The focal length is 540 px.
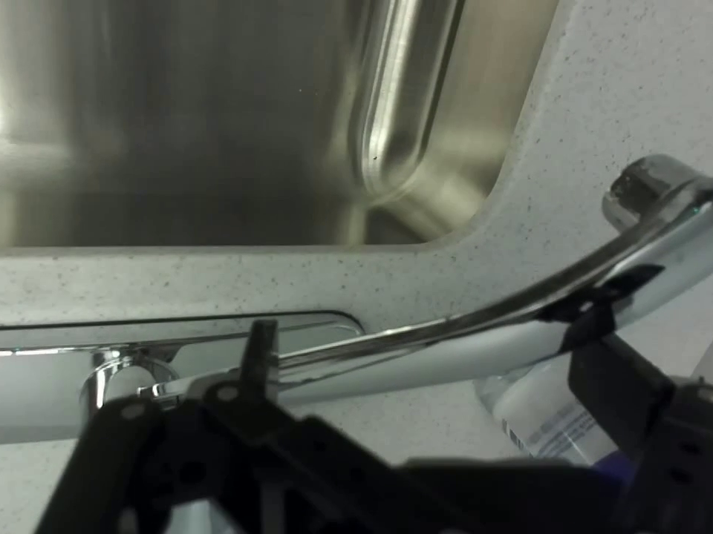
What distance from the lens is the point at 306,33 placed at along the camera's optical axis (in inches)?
14.39

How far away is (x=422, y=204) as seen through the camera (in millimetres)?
344

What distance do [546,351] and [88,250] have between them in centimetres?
18.6

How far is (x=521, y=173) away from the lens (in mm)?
298

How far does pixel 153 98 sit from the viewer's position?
349 mm

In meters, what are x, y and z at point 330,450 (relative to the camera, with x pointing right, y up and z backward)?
(-0.004, -0.030, -0.090)

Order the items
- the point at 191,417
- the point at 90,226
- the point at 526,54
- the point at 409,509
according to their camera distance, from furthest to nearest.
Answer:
the point at 90,226
the point at 526,54
the point at 191,417
the point at 409,509

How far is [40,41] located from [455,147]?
0.262 m

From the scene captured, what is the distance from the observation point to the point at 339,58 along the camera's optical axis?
1.240 feet

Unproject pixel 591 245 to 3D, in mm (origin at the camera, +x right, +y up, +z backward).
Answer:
(141, 13, -341)

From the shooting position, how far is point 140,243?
0.239 metres

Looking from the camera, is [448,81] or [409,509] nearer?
[409,509]

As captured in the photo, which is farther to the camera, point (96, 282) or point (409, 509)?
point (96, 282)

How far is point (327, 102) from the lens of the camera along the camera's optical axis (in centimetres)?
38.7

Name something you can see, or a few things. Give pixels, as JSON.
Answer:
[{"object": "purple cap", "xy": [618, 466]}, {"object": "faucet nozzle", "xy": [432, 356]}]

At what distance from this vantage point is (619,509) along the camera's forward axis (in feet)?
0.255

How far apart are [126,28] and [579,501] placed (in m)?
0.348

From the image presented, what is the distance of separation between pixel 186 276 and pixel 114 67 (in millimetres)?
173
